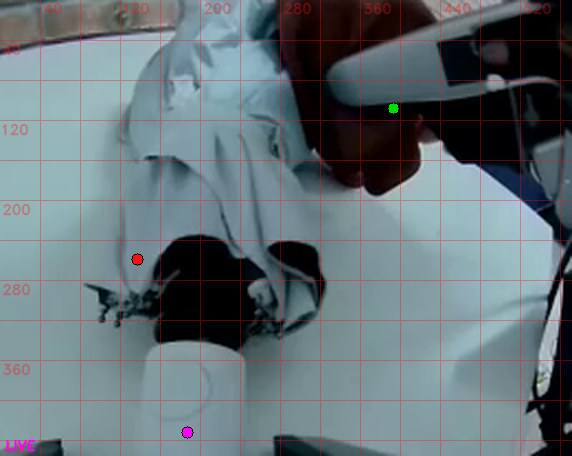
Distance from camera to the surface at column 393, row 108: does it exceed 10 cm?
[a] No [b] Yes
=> [b]
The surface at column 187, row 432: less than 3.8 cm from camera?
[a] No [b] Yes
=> [a]
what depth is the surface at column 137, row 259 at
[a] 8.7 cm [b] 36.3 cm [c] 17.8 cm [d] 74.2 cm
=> [a]
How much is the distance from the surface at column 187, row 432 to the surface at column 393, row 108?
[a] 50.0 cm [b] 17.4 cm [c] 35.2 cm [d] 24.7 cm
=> [b]
